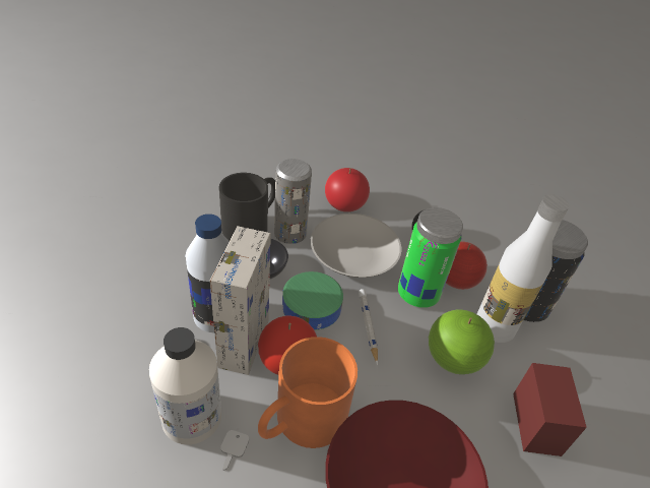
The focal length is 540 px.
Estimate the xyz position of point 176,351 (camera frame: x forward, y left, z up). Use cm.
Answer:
(52.4, 14.4, -10.4)

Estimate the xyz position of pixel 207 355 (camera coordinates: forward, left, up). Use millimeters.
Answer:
(563, 122, -116)

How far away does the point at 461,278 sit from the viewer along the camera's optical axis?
0.784m

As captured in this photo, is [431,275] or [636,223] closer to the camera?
[431,275]

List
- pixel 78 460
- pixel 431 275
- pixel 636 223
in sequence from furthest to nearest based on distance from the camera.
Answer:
pixel 636 223 > pixel 431 275 > pixel 78 460

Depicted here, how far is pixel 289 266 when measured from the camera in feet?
2.720

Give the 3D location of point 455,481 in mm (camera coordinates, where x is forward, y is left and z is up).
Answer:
(597, -145, -263)

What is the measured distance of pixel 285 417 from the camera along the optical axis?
23.74 inches

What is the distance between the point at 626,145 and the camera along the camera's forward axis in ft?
3.879

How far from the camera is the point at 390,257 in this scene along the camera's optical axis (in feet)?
2.765

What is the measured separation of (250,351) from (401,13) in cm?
131.8

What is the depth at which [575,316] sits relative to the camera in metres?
0.806

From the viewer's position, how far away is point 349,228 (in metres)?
0.889

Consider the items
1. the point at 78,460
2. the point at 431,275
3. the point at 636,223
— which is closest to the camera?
the point at 78,460

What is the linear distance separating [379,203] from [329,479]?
1.695 feet

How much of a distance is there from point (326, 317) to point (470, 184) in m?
0.459

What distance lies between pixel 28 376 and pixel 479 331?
0.557 metres

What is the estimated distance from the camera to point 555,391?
623mm

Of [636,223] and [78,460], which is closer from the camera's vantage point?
[78,460]

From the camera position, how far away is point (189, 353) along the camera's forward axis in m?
0.533

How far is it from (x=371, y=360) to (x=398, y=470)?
15.0cm

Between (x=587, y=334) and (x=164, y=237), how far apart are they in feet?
2.154
